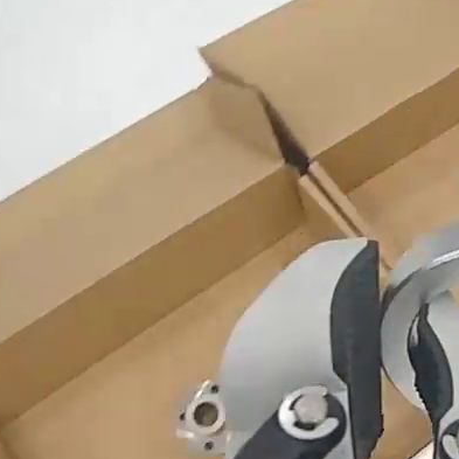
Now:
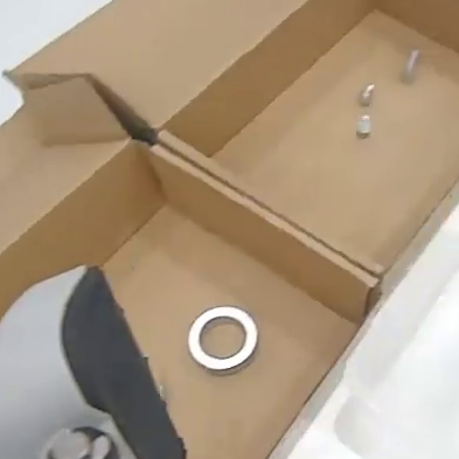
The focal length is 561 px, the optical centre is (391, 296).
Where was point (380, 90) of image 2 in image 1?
out of view
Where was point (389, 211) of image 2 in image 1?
out of view
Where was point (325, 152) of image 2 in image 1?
out of view
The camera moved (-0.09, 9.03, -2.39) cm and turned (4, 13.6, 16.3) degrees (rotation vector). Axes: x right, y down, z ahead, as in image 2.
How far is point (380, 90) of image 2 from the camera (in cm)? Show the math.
Same point in image 1: out of view, so can't triangulate
Estimated depth: about 56.5 cm
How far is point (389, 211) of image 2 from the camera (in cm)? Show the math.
Same point in image 1: out of view, so can't triangulate
Estimated depth: about 50.5 cm
